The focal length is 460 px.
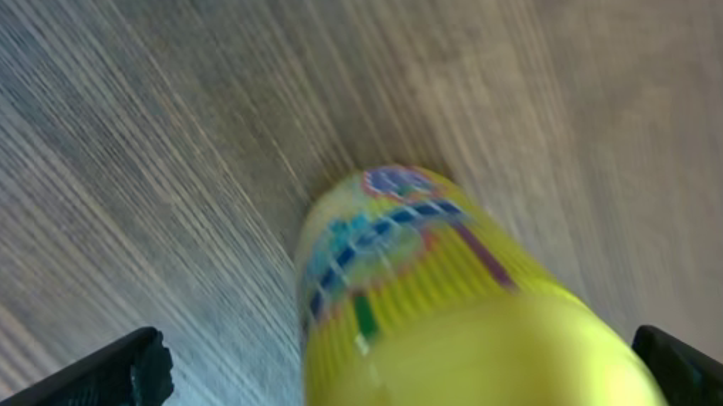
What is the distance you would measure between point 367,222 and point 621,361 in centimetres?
5.6

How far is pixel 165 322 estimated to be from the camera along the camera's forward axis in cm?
14.6

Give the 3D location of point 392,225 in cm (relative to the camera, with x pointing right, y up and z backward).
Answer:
(0.7, -0.5, -9.7)

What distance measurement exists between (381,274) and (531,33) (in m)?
0.092

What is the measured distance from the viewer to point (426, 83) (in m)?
0.132

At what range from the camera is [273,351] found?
157mm

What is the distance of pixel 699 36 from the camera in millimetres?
140

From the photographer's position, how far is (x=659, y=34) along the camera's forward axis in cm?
13.7

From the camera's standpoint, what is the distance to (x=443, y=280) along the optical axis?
75 mm

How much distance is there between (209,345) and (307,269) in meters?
0.060

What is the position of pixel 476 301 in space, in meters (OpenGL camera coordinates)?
(0.018, -0.015, -0.069)

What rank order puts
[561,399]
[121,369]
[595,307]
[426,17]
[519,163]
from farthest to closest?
[595,307], [519,163], [426,17], [121,369], [561,399]

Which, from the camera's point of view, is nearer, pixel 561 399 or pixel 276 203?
pixel 561 399

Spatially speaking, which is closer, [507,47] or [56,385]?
[56,385]

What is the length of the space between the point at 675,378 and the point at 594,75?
0.318 ft

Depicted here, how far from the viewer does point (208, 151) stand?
0.129 m

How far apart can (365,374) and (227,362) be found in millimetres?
102

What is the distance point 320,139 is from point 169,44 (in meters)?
0.045

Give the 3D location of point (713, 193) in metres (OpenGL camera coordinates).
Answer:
(0.135, 0.003, -0.164)

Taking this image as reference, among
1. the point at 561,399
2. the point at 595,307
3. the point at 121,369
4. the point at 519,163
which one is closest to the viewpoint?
the point at 561,399

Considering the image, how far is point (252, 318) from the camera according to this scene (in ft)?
0.495

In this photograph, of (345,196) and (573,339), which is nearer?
(573,339)

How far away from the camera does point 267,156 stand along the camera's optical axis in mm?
132
